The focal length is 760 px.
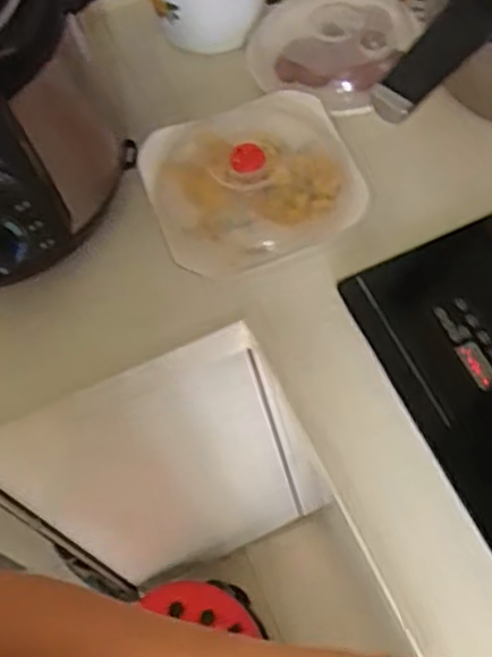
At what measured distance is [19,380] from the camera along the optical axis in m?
0.760

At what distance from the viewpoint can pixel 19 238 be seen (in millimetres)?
621

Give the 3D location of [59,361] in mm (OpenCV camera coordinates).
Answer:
(-176, 31, 756)

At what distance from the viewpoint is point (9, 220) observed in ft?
1.970

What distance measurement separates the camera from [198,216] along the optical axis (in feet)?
2.285

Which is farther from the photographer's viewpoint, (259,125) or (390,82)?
(259,125)

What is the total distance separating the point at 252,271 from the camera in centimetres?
64.9

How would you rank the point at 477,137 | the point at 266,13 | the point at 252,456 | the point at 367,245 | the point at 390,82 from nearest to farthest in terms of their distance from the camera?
the point at 390,82, the point at 367,245, the point at 477,137, the point at 266,13, the point at 252,456

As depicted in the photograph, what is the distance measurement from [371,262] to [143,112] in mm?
327

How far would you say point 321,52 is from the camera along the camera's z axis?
74.5cm

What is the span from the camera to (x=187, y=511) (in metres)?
1.058

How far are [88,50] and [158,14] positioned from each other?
0.078 m

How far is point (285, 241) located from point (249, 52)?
10.26 inches

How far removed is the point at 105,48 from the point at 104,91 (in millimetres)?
42

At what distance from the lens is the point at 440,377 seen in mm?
790

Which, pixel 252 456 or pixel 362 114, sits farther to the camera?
pixel 252 456

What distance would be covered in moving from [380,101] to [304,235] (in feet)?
0.511

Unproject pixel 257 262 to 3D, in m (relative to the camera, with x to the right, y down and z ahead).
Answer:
(0.011, -0.055, 0.644)

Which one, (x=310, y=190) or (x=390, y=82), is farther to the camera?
(x=310, y=190)

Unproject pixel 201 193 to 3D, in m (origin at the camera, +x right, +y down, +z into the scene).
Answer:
(-0.038, -0.119, 0.686)

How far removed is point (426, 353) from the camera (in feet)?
2.593

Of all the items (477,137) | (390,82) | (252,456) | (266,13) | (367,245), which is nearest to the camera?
(390,82)

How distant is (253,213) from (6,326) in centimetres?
26.5
